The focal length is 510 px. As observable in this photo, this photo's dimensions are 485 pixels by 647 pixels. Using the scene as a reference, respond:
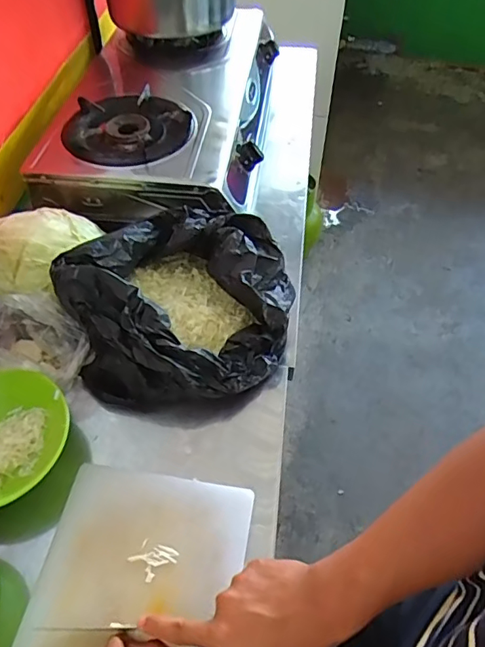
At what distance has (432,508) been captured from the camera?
399mm

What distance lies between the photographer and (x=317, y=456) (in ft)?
4.748

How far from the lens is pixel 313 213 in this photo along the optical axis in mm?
1833

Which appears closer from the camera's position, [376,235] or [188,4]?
[188,4]

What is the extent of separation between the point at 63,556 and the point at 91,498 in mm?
67

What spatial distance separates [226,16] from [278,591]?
42.68 inches

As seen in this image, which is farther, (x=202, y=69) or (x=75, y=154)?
(x=202, y=69)

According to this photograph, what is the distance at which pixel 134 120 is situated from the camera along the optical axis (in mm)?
871

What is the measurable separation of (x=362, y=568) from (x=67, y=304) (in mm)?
439

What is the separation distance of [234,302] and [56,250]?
0.253 meters

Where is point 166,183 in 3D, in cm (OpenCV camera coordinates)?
(-11.7, -21.5, 78.4)

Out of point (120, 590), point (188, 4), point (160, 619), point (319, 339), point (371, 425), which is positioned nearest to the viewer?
point (160, 619)

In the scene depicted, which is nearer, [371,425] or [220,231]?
[220,231]

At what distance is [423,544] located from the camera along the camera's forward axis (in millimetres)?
397

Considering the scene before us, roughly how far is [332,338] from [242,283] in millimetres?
1070

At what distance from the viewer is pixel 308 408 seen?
1531mm

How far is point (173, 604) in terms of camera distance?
515mm

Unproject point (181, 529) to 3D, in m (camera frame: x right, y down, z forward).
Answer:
(-0.066, 0.225, 0.558)

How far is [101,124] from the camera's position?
2.842ft

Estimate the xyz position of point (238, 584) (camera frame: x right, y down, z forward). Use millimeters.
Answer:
(-4, 232, 455)

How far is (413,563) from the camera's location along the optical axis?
39.7cm

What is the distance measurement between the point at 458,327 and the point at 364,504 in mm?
700

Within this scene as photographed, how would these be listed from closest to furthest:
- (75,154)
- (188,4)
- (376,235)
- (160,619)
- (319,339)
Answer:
1. (160,619)
2. (75,154)
3. (188,4)
4. (319,339)
5. (376,235)
